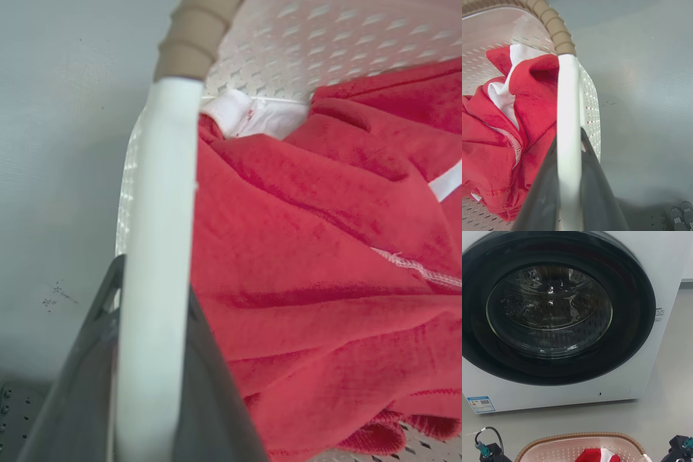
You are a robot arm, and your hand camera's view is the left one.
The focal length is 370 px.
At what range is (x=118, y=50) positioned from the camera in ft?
1.115

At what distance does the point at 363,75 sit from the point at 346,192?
0.249ft

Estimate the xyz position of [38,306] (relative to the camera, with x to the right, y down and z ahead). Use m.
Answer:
(-0.201, 0.079, 0.350)

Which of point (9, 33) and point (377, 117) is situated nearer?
point (377, 117)

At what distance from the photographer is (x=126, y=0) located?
33.2cm

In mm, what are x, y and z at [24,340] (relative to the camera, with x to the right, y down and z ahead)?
(-220, 119, 350)

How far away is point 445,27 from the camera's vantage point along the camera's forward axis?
0.185 m

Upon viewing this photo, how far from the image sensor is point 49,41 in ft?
1.009

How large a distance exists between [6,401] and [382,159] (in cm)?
39.4

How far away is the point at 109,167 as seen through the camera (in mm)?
360

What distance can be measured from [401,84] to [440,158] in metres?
0.044

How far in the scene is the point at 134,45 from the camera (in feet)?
1.133

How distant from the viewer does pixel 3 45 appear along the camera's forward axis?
28.9 centimetres

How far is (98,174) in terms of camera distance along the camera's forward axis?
356mm

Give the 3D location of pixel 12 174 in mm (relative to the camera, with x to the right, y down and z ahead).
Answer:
(-203, -55, 312)

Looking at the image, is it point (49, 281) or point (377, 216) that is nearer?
point (377, 216)

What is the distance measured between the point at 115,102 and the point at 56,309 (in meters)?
0.225

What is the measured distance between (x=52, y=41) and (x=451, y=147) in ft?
1.026

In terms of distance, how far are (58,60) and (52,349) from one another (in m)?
0.297

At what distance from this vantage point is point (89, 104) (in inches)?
13.25
